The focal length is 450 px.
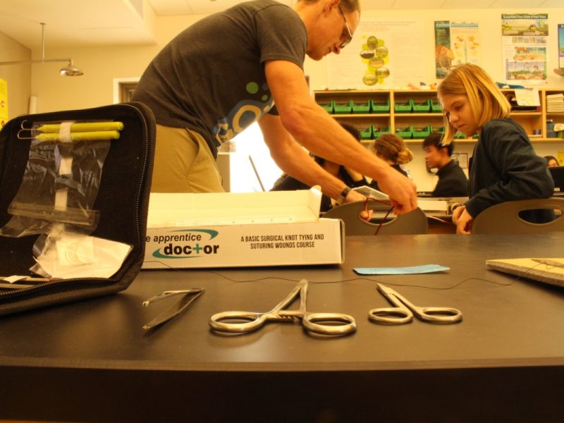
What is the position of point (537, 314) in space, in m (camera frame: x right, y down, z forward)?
(0.19, 0.08, 0.33)

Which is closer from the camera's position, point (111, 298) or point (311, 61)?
point (111, 298)

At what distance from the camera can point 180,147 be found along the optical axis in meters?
1.05

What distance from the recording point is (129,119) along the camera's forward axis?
1.50 feet

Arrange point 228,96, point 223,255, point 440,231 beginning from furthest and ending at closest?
point 440,231 > point 228,96 > point 223,255

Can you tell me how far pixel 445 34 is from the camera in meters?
4.54

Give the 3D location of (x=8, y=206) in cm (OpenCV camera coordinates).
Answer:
(-31, -1, 49)

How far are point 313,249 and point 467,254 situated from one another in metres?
0.28

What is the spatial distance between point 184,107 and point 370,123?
367 cm

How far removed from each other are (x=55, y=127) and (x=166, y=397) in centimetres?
37

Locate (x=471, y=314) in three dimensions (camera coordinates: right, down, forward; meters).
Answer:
(0.14, 0.08, 0.34)

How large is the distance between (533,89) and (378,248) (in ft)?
14.0

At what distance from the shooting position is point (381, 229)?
4.79 feet

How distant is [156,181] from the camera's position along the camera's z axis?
1.04 m

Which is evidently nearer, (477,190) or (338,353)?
(338,353)

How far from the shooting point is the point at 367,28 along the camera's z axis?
4552 millimetres

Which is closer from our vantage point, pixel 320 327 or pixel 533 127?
pixel 320 327

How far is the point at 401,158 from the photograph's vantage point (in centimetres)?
284

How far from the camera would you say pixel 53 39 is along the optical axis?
14.5ft

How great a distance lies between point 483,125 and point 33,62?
423 centimetres

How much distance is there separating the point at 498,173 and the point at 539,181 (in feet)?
0.58

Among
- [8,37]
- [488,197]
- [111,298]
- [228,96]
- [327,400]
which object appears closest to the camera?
[327,400]

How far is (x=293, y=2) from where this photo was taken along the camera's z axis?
428cm
